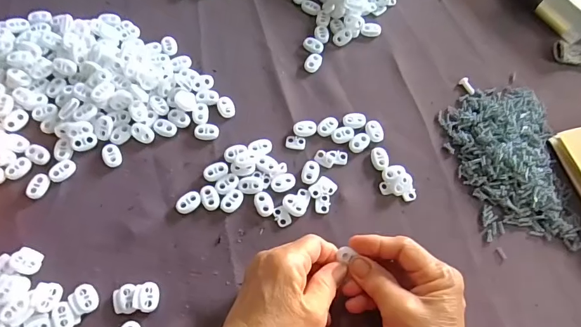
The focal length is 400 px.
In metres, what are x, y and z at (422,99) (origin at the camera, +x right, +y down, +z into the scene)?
(0.137, -0.067, 0.421)

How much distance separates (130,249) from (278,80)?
0.21 meters

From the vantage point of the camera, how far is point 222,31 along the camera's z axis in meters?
0.44

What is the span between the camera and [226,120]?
1.285ft

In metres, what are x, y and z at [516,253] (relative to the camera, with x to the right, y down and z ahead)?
(0.201, 0.080, 0.359)

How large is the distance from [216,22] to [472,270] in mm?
357

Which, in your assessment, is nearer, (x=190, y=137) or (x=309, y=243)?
(x=309, y=243)

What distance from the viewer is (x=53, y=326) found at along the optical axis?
1.004 feet

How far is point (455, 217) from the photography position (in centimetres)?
37.1

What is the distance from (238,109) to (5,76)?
0.22 metres

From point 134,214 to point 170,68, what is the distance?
151mm

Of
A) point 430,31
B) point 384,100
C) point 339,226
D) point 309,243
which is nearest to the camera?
point 309,243

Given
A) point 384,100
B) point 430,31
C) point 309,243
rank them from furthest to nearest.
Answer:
point 430,31, point 384,100, point 309,243

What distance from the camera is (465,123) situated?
0.41 meters

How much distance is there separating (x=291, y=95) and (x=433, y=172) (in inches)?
6.20

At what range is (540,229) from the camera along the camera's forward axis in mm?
367

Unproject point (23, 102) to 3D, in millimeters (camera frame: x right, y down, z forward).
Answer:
(-250, -57, 378)

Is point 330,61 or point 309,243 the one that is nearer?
point 309,243

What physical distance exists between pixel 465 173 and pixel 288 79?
19.6 centimetres

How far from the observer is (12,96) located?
0.38 metres

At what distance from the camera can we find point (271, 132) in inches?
15.23

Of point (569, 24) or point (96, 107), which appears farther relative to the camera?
point (569, 24)

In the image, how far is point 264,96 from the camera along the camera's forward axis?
0.40 m
